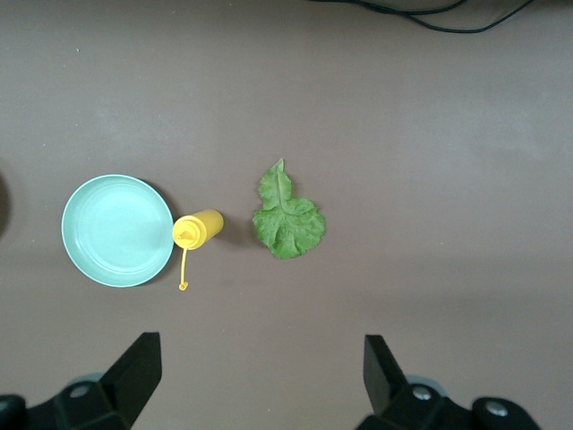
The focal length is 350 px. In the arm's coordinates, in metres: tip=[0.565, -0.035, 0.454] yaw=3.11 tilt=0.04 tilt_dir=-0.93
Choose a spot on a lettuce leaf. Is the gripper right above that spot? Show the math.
Lettuce leaf: pixel (289, 224)
Spot straight below the gripper: (286, 229)
Offset right in the picture: about 0.006 m
Offset up in the picture: about 0.008 m
Picture right, in the arm's axes = (cos(yaw), sin(yaw)) = (cos(3.11), sin(3.11)) = (-1.000, 0.032)
Picture up, in the arm's axes = (-sin(yaw), cos(yaw)) = (-0.032, -1.000)
Move = offset right * picture right + offset up * picture up = 0.006 * (-1.000, 0.032) + 0.008 * (-0.032, -1.000) = (-0.006, -0.008) m
Goal = tip + move = (0.565, -0.035) + (-0.006, -0.008) = (0.559, -0.043) m
Length of the move = sqrt((-0.006)^2 + (-0.008)^2) = 0.010 m
Lined up (within 0.02 m)? 0.010 < 0.02, so yes
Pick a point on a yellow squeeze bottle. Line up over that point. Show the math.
Yellow squeeze bottle: pixel (193, 228)
Spot straight below the gripper: (286, 229)
Offset right in the picture: about -0.122 m
Offset up in the picture: about 0.018 m
Picture right, in the arm's axes = (cos(yaw), sin(yaw)) = (cos(3.11), sin(3.11)) = (-1.000, 0.032)
Picture up, in the arm's axes = (-sin(yaw), cos(yaw)) = (-0.032, -1.000)
Move = offset right * picture right + offset up * picture up = -0.122 * (-1.000, 0.032) + 0.018 * (-0.032, -1.000) = (0.121, -0.022) m
Goal = tip + move = (0.565, -0.035) + (0.121, -0.022) = (0.686, -0.057) m
Length of the move = sqrt(0.121^2 + (-0.022)^2) = 0.123 m
Lined up before moving (within 0.02 m)? 0.123 >= 0.02, so no
